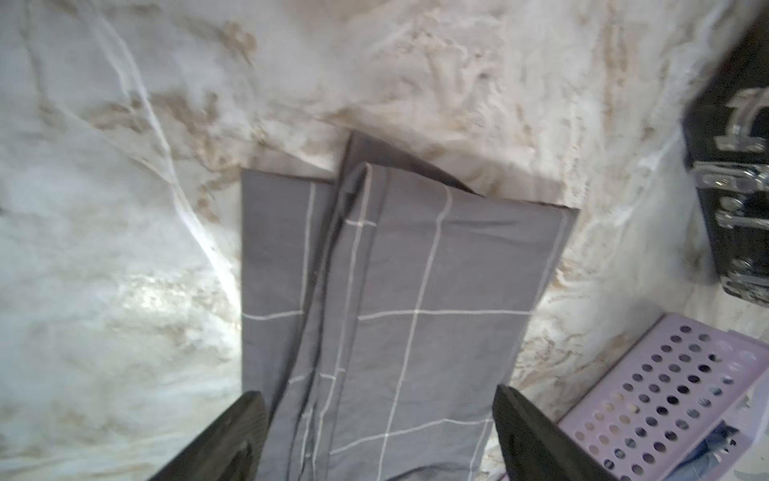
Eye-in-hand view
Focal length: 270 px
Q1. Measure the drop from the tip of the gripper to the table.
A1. ~0.071 m

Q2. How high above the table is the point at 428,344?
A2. ~0.016 m

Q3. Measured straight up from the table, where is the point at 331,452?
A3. ~0.016 m

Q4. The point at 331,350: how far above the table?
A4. ~0.016 m

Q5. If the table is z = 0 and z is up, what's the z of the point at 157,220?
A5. ~0.000 m

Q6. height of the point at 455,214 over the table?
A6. ~0.017 m

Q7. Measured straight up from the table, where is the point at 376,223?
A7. ~0.017 m

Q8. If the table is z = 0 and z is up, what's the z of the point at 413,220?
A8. ~0.016 m

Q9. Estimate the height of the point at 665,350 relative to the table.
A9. ~0.021 m

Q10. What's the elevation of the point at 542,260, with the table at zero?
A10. ~0.016 m

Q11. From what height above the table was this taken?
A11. ~0.136 m

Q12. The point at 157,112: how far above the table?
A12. ~0.000 m

